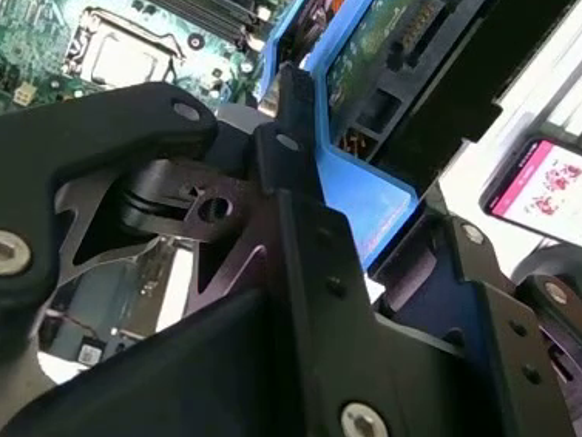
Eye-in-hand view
Question: Which of these two is further from the camera: pixel (457, 304), pixel (477, 400)?
Answer: pixel (457, 304)

Question: Farther one, pixel (252, 233) or pixel (382, 31)?
Answer: pixel (382, 31)

Question: what is distance of pixel (14, 263) to the camera
Answer in cm.
Answer: 7.0

Question: At what distance from the camera does pixel (548, 308) appear (cm)?
Answer: 11.9

Question: How far from the camera would you say pixel (491, 365) is (cm)?
Answer: 8.9

Question: Not the pixel distance, the real one: how far is pixel (477, 400) from pixel (252, 233) (cm)?
Answer: 4.2

